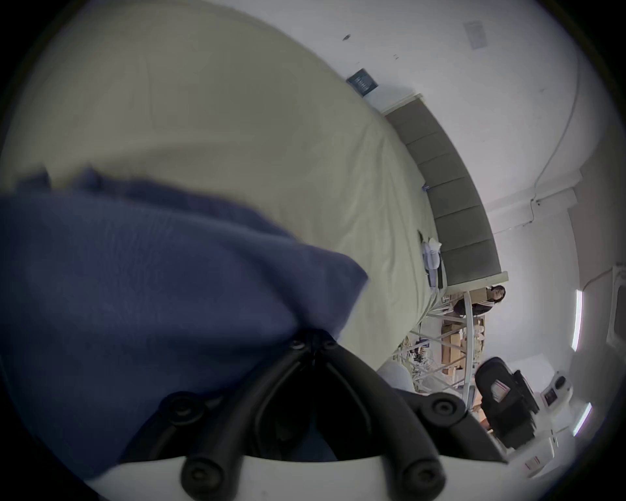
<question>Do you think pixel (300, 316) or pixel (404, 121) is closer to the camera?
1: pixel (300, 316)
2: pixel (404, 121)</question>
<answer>1: pixel (300, 316)</answer>
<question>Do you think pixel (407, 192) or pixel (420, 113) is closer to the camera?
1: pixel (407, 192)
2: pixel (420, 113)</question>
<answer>1: pixel (407, 192)</answer>
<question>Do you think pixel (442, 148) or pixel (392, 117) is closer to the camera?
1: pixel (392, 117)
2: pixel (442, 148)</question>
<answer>2: pixel (442, 148)</answer>
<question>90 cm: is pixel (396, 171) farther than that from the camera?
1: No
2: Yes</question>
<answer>1: No</answer>
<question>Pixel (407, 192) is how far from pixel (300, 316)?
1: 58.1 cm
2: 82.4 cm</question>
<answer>1: 58.1 cm</answer>
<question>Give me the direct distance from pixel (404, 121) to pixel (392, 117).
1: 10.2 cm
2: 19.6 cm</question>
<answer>1: 10.2 cm</answer>
